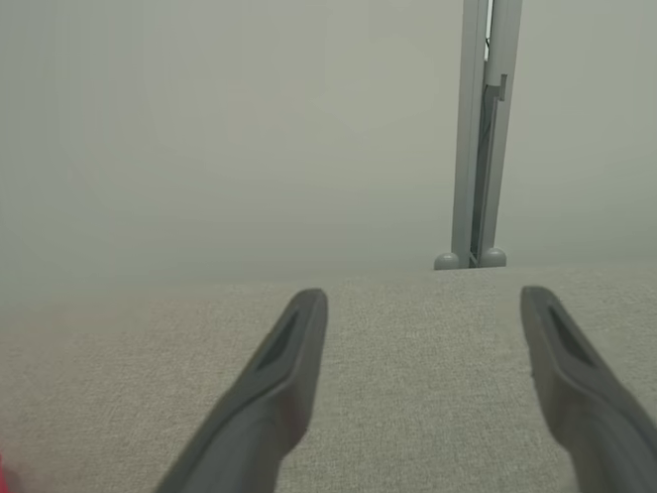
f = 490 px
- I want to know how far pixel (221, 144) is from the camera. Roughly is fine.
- 684 millimeters
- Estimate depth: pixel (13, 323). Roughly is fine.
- 450 millimeters
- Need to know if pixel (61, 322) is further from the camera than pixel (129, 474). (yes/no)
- Yes
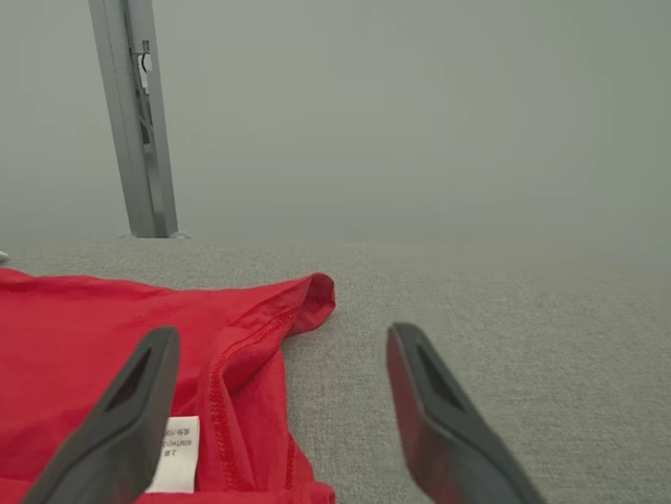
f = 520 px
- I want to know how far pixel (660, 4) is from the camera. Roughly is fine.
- 628 millimeters
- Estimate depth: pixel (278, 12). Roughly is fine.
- 627 millimeters
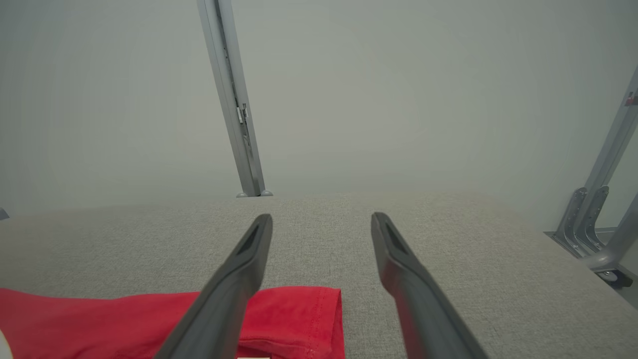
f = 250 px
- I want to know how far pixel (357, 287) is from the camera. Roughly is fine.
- 249 millimeters
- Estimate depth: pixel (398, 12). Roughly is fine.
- 532 millimeters
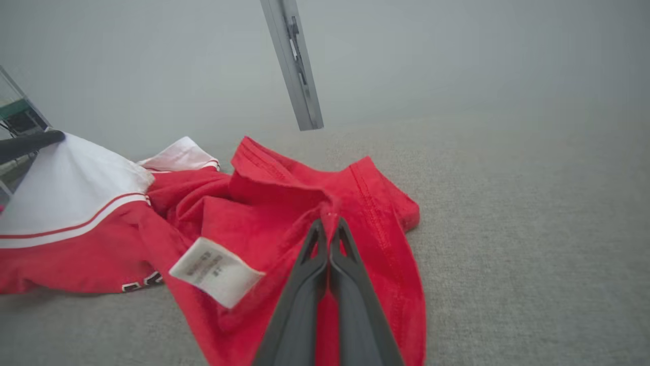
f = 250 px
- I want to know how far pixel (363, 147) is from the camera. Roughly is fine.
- 303 millimeters
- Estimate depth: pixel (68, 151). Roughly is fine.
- 236 millimeters
